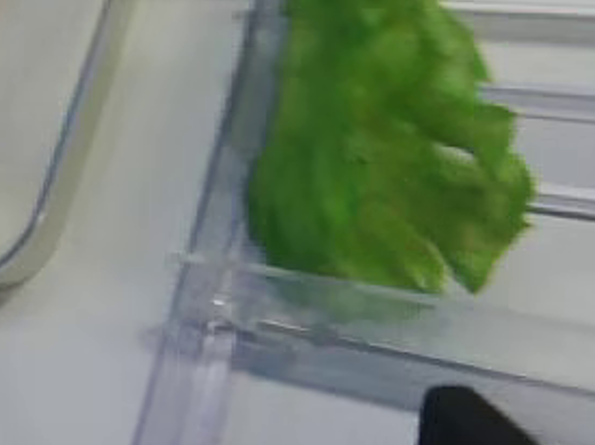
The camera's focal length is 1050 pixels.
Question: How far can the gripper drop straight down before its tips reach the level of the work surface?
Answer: about 6.2 inches

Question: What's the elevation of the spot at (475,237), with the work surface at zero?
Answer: about 1.6 inches

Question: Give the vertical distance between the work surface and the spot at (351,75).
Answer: about 2.9 inches

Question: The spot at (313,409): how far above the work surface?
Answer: about 0.0 inches

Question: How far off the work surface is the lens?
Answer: about 10.7 inches

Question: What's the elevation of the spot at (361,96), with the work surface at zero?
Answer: about 2.7 inches

